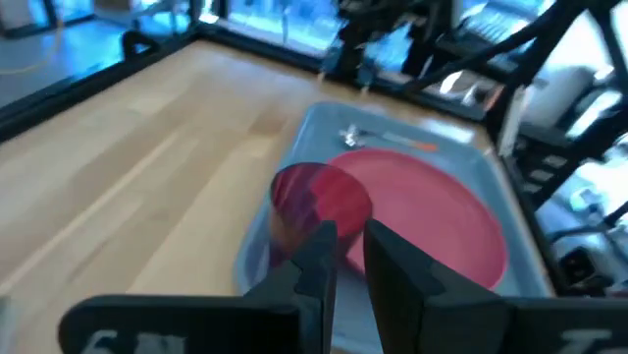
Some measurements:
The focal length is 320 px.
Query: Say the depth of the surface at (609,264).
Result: about 402 mm
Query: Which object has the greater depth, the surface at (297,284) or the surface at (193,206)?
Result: the surface at (193,206)
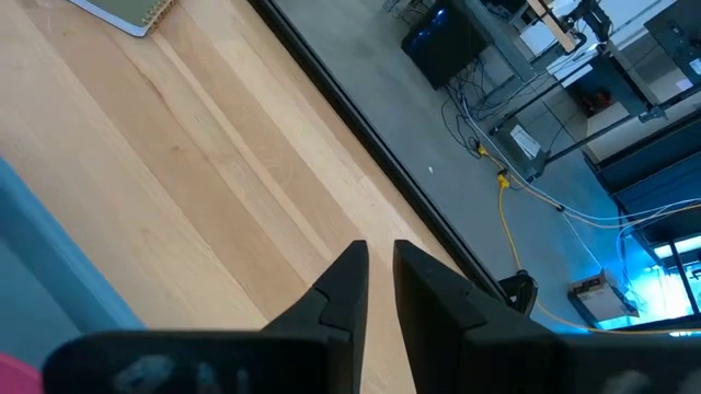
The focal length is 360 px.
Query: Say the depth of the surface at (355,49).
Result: about 2460 mm
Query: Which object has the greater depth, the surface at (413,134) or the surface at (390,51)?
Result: the surface at (390,51)
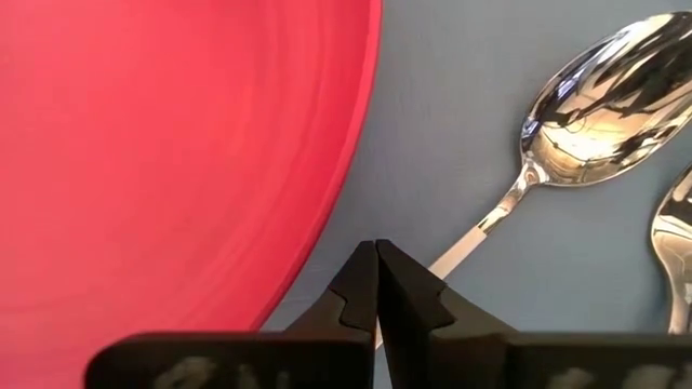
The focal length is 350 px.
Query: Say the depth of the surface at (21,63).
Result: about 131 mm
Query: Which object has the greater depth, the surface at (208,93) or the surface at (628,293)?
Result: the surface at (208,93)
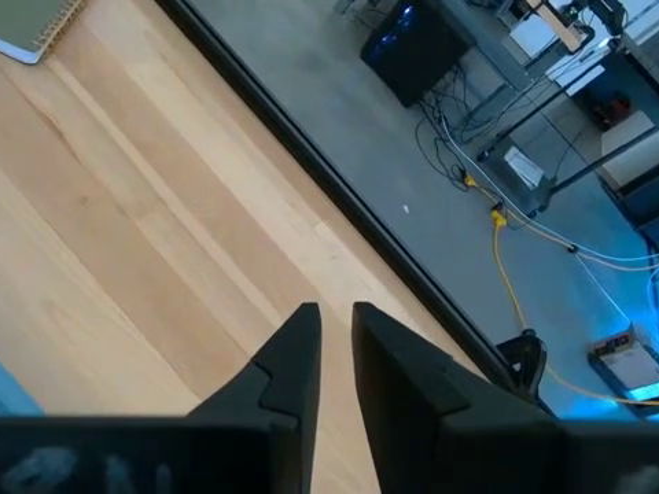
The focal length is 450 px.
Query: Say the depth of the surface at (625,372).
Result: about 2724 mm
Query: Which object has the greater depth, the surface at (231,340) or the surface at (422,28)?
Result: the surface at (422,28)
